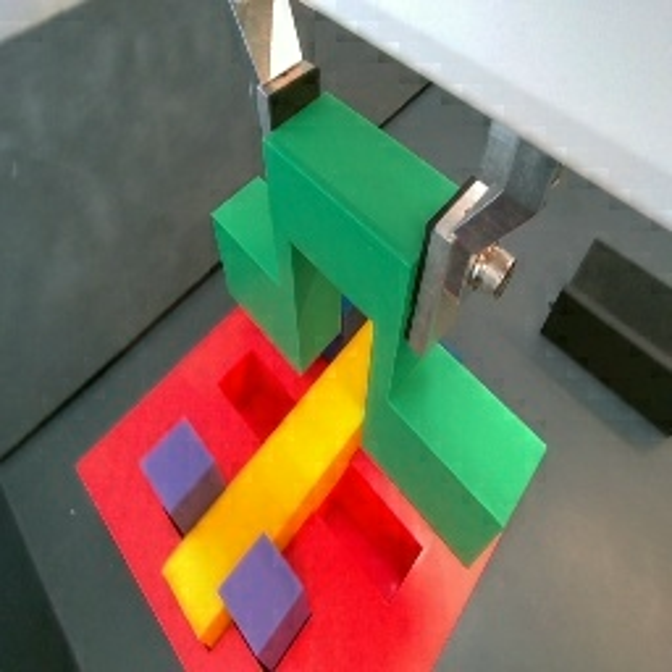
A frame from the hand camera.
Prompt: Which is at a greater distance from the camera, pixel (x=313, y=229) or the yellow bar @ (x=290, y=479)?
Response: The yellow bar @ (x=290, y=479), by depth.

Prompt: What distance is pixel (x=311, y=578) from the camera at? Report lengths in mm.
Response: 247 millimeters, roughly.

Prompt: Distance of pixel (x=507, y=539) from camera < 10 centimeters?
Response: no

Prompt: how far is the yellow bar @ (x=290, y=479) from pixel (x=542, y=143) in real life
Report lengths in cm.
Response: The distance is about 20.6 centimeters.

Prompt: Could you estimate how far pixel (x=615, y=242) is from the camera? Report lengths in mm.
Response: Around 443 millimeters.

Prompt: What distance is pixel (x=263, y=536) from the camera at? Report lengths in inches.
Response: Somewhere near 7.9 inches.

